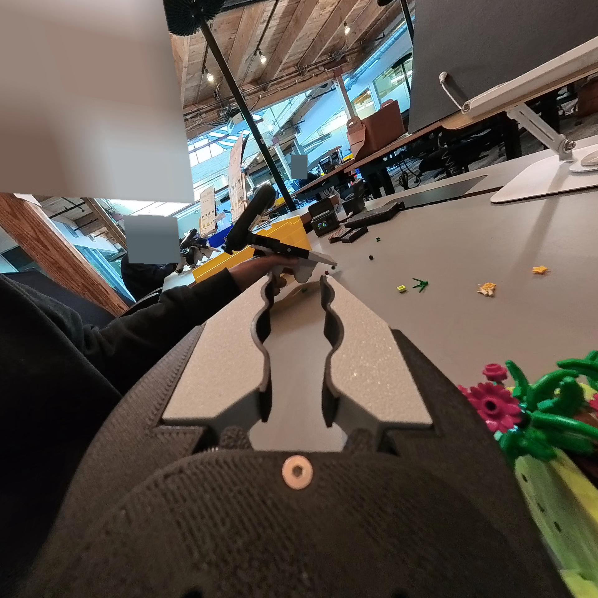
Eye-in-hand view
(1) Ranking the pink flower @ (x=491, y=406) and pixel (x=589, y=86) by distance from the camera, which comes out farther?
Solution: pixel (x=589, y=86)
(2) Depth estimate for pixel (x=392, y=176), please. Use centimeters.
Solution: 453.7 cm
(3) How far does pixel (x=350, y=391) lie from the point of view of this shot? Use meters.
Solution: 0.070 m
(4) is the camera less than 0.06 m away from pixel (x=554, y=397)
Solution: no
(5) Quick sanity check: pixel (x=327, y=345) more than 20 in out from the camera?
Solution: no
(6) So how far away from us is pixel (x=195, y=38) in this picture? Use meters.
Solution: 3.911 m
